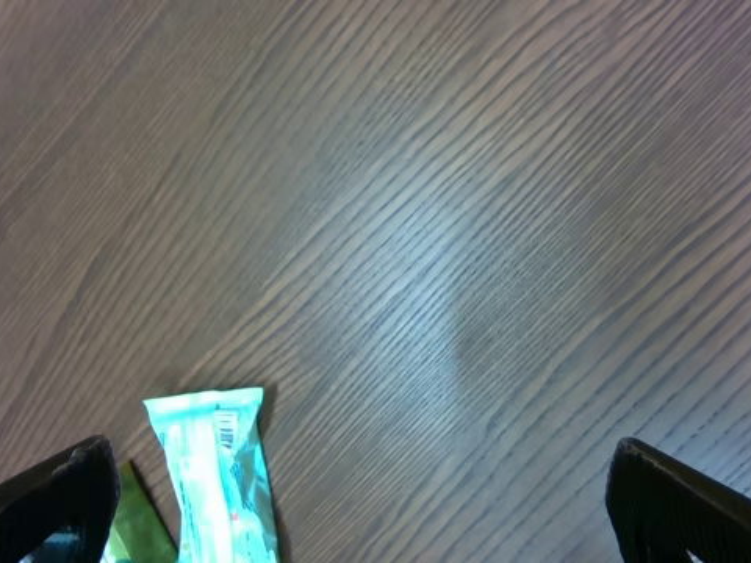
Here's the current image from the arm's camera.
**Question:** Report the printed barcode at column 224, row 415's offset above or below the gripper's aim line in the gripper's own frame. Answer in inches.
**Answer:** down 6

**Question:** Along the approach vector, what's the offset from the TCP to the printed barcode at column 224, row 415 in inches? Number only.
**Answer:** 8

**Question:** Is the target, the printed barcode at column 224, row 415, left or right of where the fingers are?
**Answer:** left

